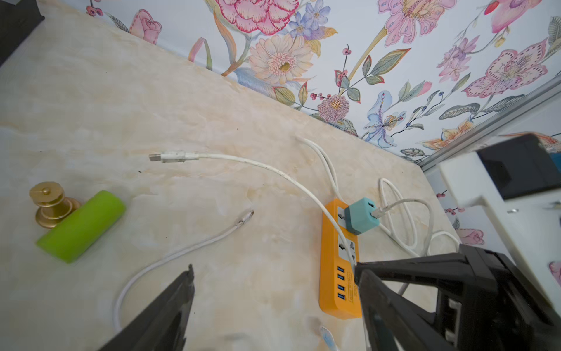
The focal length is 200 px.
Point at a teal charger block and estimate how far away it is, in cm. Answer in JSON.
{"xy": [361, 222], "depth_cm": 29.9}
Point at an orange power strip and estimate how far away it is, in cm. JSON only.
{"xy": [339, 301], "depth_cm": 24.4}
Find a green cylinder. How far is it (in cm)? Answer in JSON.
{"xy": [69, 239], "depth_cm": 16.5}
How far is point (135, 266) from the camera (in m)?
0.19
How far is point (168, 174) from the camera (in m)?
0.26
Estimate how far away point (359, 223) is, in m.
0.30
